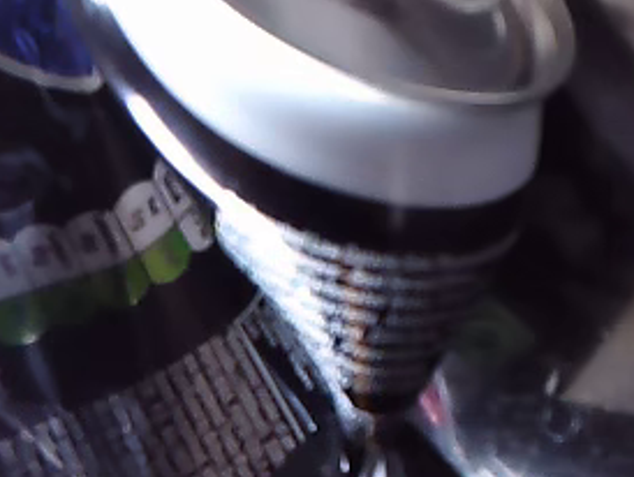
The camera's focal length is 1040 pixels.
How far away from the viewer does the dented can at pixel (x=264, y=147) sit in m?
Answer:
The camera is 0.100 m from the dented can at pixel (x=264, y=147).
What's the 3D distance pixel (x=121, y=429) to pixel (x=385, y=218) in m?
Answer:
Approximately 0.049 m.
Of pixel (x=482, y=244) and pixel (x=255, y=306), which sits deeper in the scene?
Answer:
Pixel (x=255, y=306) is deeper.
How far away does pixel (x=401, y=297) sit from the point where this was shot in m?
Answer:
That's 0.105 m.
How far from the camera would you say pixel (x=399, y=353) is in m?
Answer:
0.109 m, roughly.
